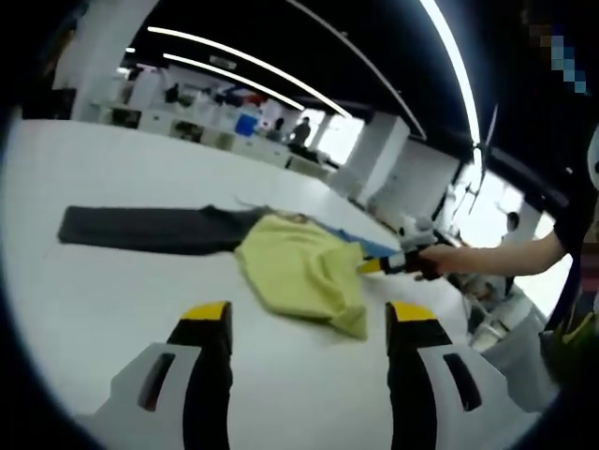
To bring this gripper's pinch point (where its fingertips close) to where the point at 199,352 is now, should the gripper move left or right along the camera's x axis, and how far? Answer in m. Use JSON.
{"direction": "left", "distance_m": 0.036}

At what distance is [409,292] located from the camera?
43.7 centimetres

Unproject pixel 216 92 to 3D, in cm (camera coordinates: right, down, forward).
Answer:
(-272.5, -385.1, 458.9)

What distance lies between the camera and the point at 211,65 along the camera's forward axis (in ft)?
12.409

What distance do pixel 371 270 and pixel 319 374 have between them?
25.7 cm

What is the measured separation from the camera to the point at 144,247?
0.650 feet

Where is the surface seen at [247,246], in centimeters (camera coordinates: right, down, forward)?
(-10.0, 4.2, 32.1)

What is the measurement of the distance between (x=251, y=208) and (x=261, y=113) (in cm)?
601.9

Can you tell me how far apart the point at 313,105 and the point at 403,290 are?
20.661 ft

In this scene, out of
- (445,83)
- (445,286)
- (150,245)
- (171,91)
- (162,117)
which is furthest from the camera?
(171,91)

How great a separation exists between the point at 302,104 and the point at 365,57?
384.0 cm

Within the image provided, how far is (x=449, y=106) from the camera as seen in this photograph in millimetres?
2301

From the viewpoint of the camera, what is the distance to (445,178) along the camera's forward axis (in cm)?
364.3

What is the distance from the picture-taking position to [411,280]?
0.513 m

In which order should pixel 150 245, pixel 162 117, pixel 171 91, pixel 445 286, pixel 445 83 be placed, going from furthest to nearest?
pixel 171 91 > pixel 445 83 > pixel 162 117 > pixel 445 286 > pixel 150 245

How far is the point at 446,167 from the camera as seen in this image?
11.847 ft

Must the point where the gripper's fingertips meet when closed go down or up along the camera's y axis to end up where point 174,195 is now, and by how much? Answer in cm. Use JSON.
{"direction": "up", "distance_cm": 10.5}

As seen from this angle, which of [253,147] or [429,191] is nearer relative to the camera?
[253,147]

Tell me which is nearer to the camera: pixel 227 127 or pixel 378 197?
pixel 227 127

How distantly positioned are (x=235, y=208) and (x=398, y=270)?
1.248 ft

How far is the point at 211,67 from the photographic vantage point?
3935 millimetres

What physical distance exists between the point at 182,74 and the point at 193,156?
595.1 cm

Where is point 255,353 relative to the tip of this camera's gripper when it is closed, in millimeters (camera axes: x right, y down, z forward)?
(-50, 83, 37)

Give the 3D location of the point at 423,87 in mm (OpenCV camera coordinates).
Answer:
(1930, -2213, 2325)

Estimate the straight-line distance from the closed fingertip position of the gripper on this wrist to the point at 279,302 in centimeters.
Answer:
12.9

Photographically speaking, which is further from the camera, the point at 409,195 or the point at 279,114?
the point at 279,114

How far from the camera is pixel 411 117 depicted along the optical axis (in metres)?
3.281
